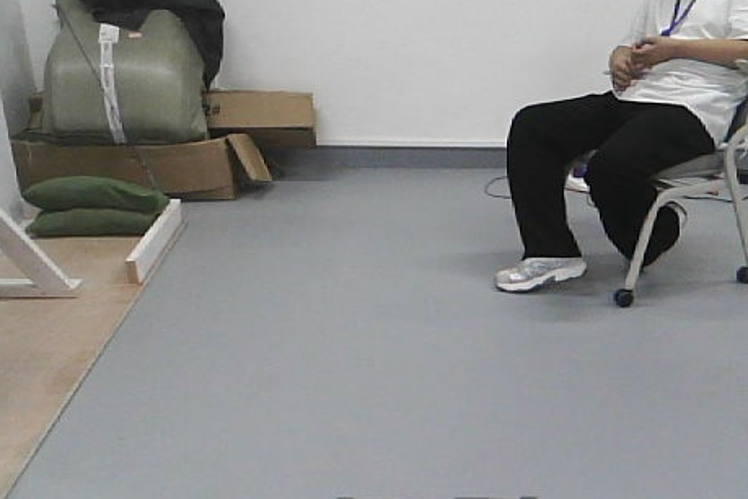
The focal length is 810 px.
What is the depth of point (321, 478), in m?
1.654
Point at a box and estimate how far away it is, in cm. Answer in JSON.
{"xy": [214, 167], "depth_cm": 329.0}
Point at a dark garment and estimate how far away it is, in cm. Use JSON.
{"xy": [638, 141], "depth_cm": 229.6}
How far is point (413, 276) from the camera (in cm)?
266.2
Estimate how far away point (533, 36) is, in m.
3.653
